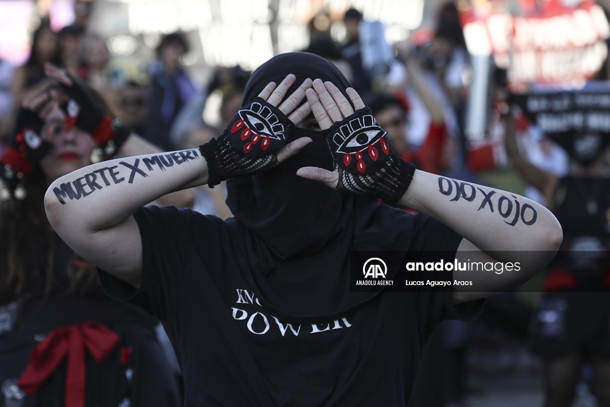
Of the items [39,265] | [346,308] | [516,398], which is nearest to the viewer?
[346,308]

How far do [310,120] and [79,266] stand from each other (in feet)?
6.19

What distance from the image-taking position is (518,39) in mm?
25278

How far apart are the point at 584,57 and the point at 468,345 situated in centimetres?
892

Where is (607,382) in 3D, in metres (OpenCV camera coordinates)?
(2.01, 1.19, 10.25)

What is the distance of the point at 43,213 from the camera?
6.37m

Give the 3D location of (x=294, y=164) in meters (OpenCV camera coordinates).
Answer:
(-0.03, -0.12, 4.50)

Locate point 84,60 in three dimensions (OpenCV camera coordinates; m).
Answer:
(-2.29, -1.48, 16.00)

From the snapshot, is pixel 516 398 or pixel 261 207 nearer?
pixel 261 207

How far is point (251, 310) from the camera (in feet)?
14.3

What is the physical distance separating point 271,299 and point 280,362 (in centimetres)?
18

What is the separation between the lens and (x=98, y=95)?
720 cm

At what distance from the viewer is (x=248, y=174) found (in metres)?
4.35

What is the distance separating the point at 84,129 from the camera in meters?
6.38

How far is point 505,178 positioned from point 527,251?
38.0ft

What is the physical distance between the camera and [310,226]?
4.37m

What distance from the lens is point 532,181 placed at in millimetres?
11317

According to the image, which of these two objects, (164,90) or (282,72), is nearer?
(282,72)

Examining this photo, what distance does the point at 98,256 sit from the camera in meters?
4.44

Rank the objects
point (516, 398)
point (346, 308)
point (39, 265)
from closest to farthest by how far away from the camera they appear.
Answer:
point (346, 308)
point (39, 265)
point (516, 398)

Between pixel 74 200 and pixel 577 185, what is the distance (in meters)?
7.00

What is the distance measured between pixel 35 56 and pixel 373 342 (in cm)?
923

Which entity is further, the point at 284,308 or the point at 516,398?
the point at 516,398
